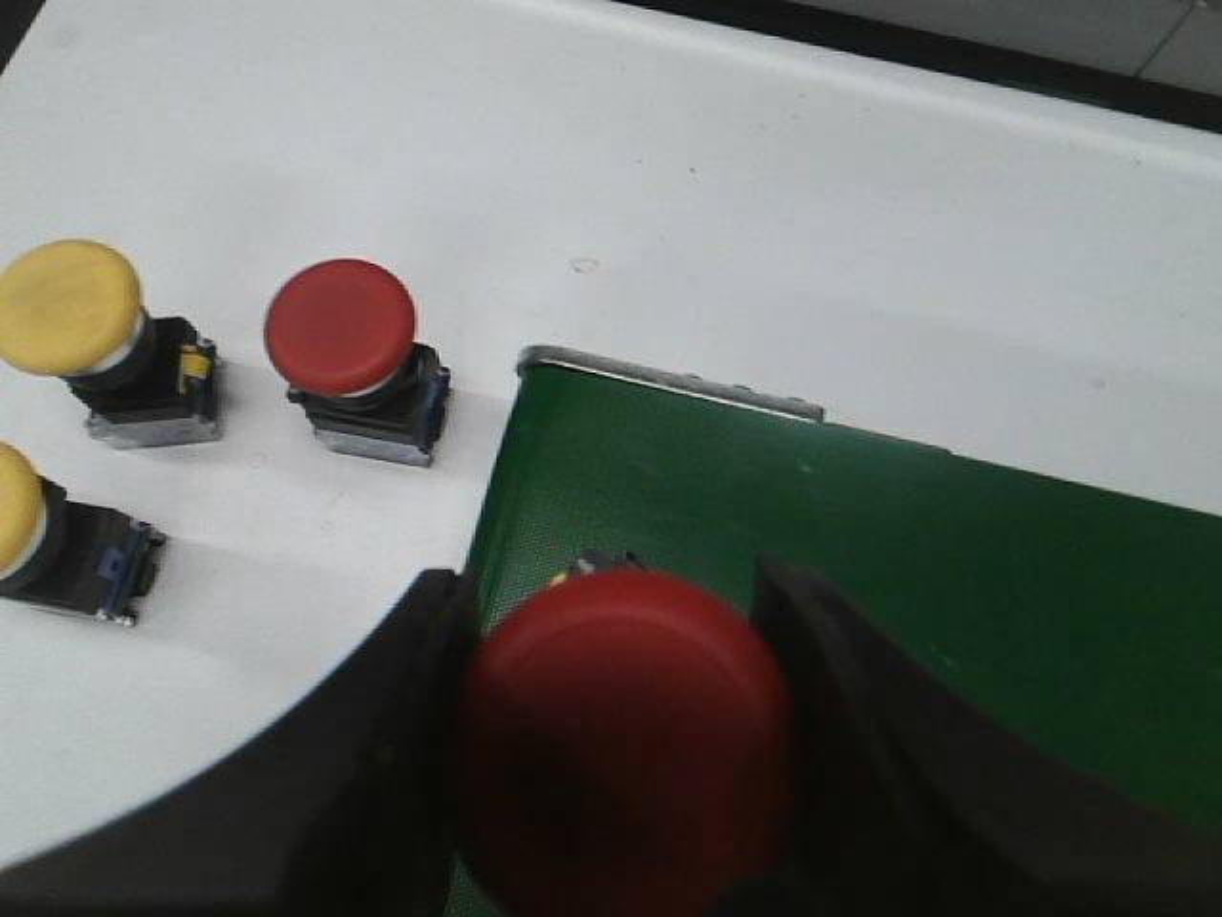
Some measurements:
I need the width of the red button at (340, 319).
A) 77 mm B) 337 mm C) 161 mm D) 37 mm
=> D
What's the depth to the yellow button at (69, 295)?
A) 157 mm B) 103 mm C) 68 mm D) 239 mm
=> D
